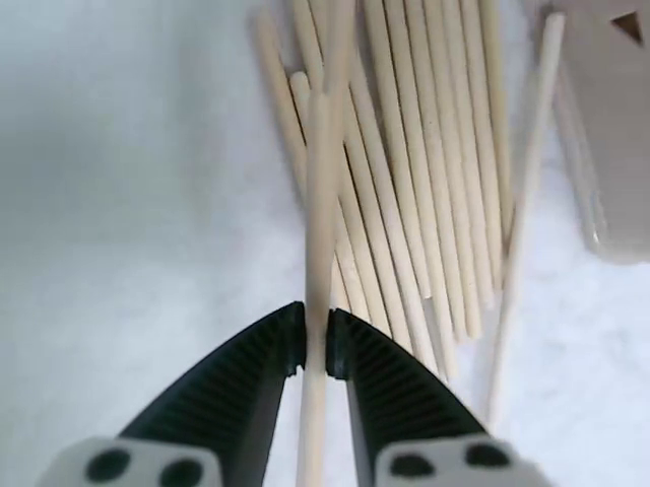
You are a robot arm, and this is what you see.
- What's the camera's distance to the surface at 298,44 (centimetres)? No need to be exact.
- I'd estimate 14 centimetres.
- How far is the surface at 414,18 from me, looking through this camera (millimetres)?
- Roughly 145 millimetres.
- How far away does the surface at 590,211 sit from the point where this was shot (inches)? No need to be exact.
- Roughly 7 inches from the viewpoint.
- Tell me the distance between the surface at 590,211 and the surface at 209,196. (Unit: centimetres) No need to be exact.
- That's roughly 14 centimetres.
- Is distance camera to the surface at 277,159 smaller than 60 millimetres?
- nope
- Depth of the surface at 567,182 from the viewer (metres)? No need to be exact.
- Roughly 0.17 metres from the viewpoint.
